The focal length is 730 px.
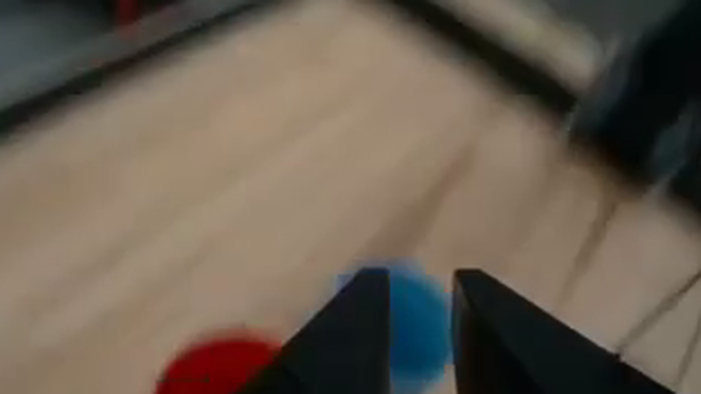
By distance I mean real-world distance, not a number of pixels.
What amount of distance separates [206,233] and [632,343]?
35.4 centimetres

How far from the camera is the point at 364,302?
0.302 ft

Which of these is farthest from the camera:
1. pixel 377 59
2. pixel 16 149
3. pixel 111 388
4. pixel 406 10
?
pixel 406 10

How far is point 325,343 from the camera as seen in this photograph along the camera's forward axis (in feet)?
0.259

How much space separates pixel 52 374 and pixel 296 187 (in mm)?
234

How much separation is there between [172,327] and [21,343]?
0.088m

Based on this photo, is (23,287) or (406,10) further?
(406,10)

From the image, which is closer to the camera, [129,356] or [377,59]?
[129,356]

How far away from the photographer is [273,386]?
6.9cm

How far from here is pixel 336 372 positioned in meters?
0.072

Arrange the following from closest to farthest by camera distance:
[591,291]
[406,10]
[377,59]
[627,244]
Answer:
[591,291]
[627,244]
[377,59]
[406,10]

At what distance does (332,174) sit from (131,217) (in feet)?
0.561

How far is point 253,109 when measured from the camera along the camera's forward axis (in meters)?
0.632

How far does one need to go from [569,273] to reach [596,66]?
33.5cm

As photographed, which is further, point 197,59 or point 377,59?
point 377,59

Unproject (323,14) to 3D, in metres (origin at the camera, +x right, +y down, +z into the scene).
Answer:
(-0.028, -0.192, 0.766)

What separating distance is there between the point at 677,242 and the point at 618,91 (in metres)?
0.159

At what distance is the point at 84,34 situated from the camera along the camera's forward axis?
192.3cm

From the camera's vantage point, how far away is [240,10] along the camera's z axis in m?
0.714

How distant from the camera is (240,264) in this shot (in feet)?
1.698

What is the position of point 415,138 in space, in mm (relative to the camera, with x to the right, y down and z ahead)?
(61, -55, 678)

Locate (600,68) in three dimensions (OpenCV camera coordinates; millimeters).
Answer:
(294, -151, 851)

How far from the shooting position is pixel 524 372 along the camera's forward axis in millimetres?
72
